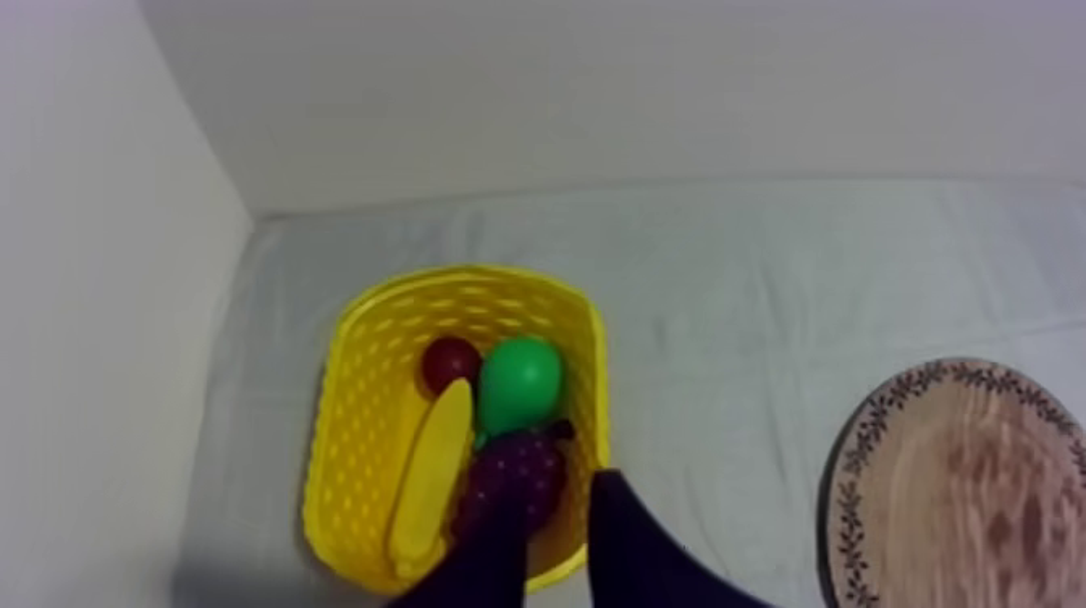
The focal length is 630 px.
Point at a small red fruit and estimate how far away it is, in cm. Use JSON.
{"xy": [450, 359], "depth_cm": 48.2}
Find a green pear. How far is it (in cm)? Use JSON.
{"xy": [519, 380], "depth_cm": 45.1}
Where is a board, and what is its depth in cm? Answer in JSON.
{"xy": [970, 487], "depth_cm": 42.0}
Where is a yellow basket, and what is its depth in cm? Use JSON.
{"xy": [359, 405], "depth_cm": 43.3}
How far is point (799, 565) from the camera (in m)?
0.416
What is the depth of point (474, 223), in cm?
61.6
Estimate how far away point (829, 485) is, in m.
0.438
